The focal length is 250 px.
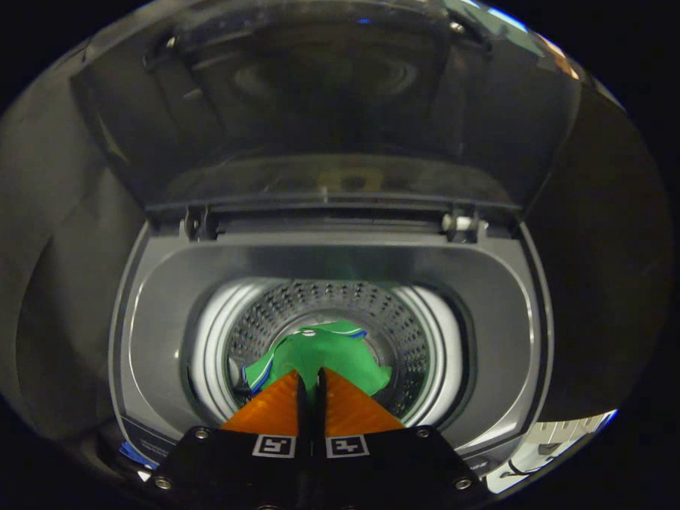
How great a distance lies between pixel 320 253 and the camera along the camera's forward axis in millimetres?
192

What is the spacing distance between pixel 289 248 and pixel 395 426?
15.5cm

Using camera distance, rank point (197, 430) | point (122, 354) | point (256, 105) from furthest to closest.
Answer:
1. point (122, 354)
2. point (256, 105)
3. point (197, 430)

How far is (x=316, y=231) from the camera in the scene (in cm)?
19.7

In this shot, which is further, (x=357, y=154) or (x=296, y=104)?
(x=357, y=154)

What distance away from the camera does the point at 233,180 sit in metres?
0.18

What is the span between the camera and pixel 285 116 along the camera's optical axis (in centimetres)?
13.1

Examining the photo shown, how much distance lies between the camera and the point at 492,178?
0.546 feet

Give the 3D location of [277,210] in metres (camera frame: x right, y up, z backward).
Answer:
(-0.052, 0.044, -0.205)

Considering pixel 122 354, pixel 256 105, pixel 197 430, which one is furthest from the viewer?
pixel 122 354

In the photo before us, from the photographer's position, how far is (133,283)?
176 millimetres

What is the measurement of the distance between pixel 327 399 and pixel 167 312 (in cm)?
17.4

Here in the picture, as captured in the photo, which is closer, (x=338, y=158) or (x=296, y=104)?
(x=296, y=104)

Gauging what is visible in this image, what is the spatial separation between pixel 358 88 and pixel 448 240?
143 millimetres

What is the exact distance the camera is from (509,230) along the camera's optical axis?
201 millimetres

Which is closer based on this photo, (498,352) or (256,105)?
(256,105)

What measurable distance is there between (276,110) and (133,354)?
0.24 meters

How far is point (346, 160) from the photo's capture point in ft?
0.54

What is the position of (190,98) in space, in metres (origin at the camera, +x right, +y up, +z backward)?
(-0.092, 0.119, -0.106)

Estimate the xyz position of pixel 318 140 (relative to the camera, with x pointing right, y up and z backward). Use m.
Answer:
(-0.012, 0.088, -0.149)

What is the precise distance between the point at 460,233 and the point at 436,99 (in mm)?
118

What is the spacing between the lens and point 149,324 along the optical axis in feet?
0.54

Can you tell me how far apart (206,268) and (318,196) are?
0.12 m
